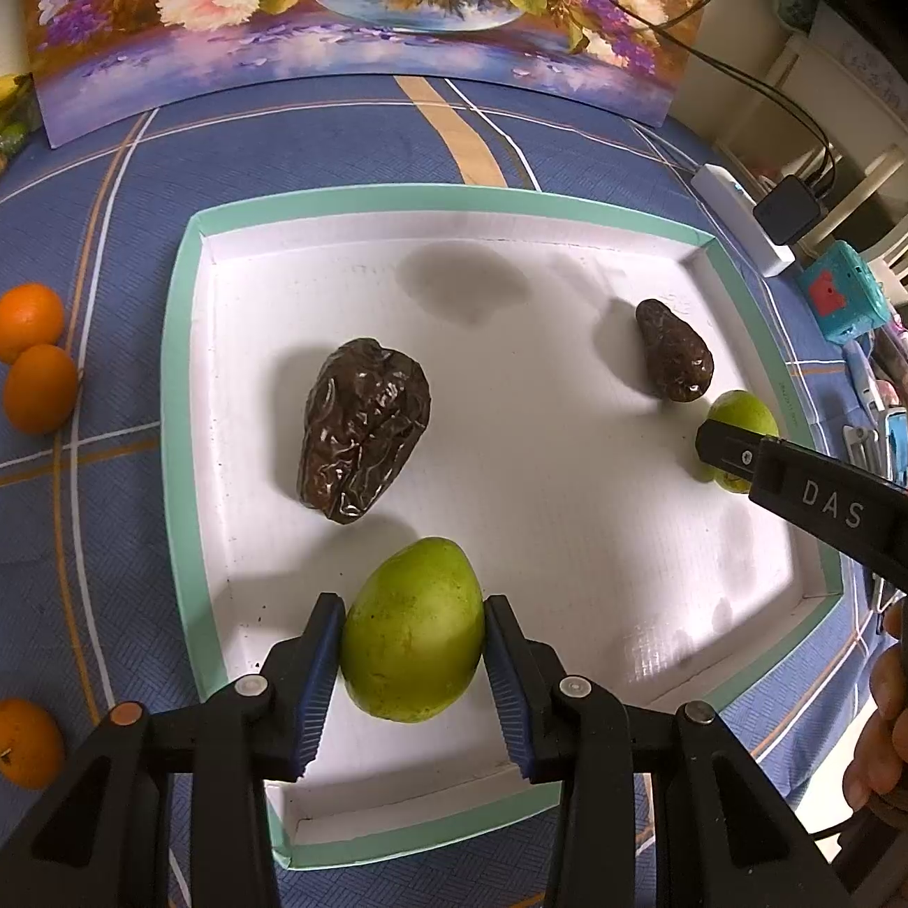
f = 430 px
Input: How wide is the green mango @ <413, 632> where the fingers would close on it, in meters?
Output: Around 0.035 meters.
